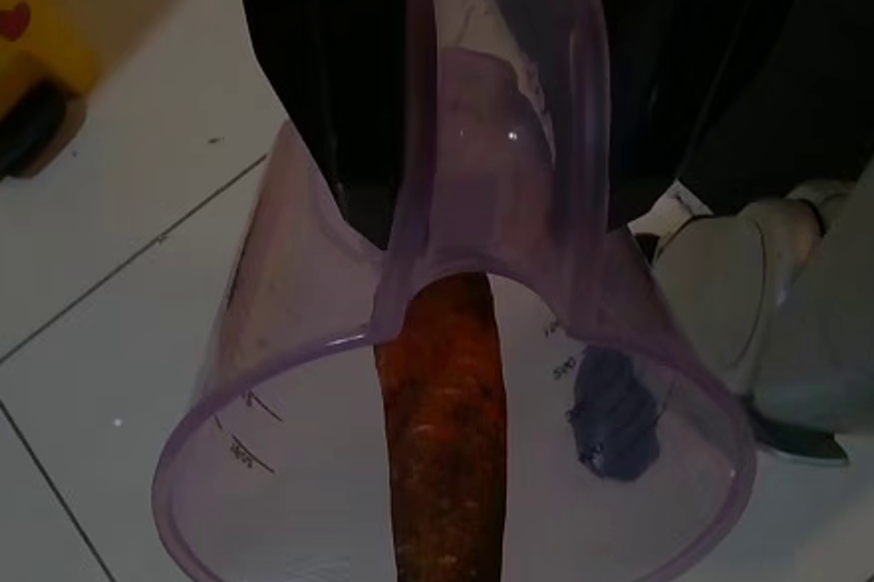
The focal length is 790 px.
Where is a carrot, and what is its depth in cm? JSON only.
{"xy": [441, 380], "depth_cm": 10.7}
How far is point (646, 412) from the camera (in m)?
0.15
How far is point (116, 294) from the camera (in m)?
0.68
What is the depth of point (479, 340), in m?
0.11
